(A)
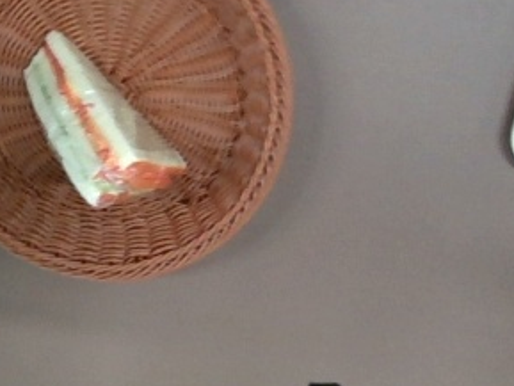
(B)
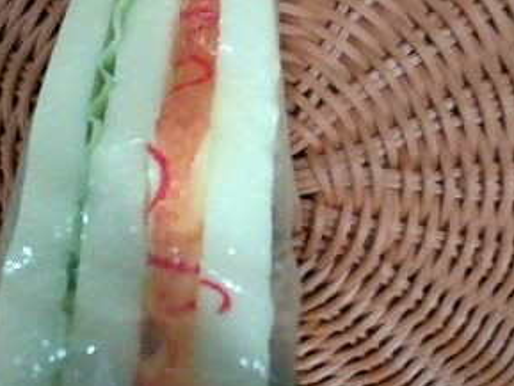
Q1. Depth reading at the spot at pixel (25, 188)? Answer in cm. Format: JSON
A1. {"value_cm": 13.2}

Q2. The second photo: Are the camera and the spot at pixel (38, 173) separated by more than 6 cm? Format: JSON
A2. {"value": true}

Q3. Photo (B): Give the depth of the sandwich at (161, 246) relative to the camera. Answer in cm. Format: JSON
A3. {"value_cm": 12.1}

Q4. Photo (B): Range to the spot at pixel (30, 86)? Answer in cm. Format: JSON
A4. {"value_cm": 18.5}

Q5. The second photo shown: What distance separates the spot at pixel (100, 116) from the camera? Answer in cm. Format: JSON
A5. {"value_cm": 13.8}

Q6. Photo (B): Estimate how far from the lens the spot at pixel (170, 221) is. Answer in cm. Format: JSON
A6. {"value_cm": 12.3}

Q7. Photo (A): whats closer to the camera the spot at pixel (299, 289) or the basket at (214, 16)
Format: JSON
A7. {"value": "basket at (214, 16)"}

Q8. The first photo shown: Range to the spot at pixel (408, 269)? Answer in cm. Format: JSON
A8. {"value_cm": 62.0}

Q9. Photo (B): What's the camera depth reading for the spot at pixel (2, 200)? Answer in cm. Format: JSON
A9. {"value_cm": 19.6}

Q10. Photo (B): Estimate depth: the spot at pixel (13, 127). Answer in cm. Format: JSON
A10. {"value_cm": 18.9}

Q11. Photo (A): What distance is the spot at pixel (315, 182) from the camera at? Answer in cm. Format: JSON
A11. {"value_cm": 59.4}

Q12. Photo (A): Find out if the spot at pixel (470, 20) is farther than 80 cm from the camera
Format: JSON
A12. {"value": false}

